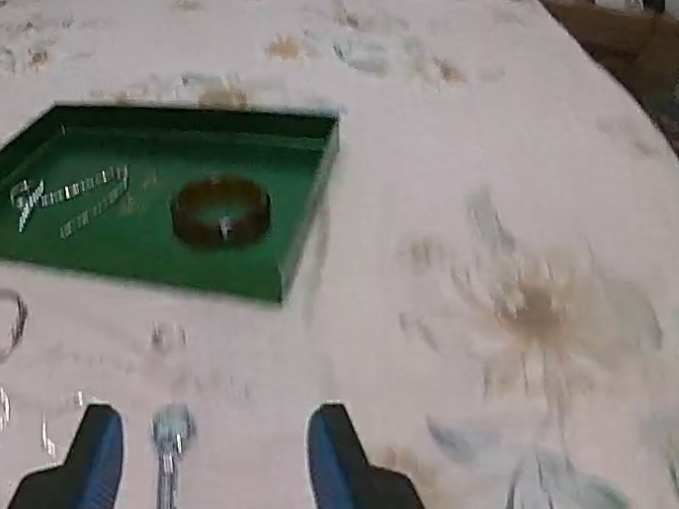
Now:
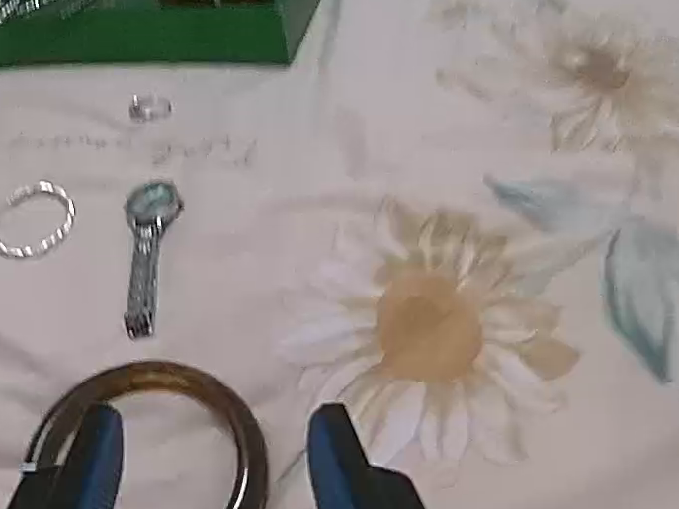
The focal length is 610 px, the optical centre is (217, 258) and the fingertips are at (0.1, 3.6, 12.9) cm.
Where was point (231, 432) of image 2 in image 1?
out of view
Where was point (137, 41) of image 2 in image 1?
[155, 264]
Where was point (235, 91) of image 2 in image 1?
[237, 327]
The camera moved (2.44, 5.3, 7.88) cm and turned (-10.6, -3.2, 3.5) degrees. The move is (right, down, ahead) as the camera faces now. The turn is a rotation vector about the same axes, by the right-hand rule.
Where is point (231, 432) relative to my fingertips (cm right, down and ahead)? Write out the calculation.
Match in image 1: out of view, so can't triangulate
Depth ≈ 17.6 cm
Right of the camera = (x - centre x) × depth / focal length = (231 - 217) × 17.6 / 610 = 0.4 cm
Down from the camera = (y - centre y) × depth / focal length = (432 - 258) × 17.6 / 610 = 5.0 cm
From the fingertips = (right, down, depth) - fingertips = (0.4, 5.0, 17.6) - (0.1, 3.6, 12.9) = (0.3, 1.4, 4.7) cm
Would the fingertips close on that exact spot? no
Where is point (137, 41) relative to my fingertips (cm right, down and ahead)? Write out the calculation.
Match in image 1: (155, 264)
Lens distortion: too large to triangulate
Depth ≈ 31.4 cm
Right of the camera ≈ -4.3 cm
Down from the camera ≈ -11.8 cm
From the fingertips = (right, down, depth) - fingertips = (-4.3, -11.8, 31.4) - (0.1, 3.6, 12.9) = (-4.4, -15.4, 18.5) cm
Would the fingertips close on that exact spot? no
